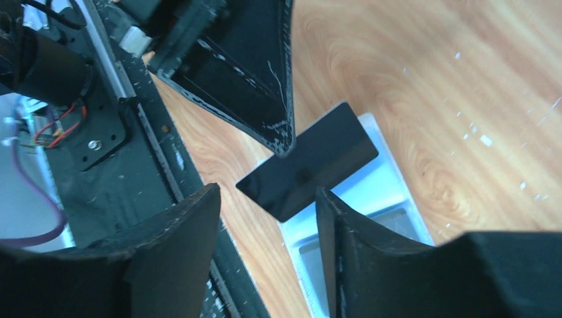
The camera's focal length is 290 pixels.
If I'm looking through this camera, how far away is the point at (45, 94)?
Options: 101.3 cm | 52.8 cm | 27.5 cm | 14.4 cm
27.5 cm
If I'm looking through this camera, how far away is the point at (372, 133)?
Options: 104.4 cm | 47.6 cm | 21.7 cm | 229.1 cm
21.7 cm
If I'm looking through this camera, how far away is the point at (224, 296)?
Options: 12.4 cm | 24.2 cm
24.2 cm
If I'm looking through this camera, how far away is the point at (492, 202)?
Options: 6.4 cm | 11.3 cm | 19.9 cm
19.9 cm
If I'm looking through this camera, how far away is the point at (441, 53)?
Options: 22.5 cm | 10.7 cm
22.5 cm
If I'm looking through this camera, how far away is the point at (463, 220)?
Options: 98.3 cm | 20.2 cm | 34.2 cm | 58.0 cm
20.2 cm
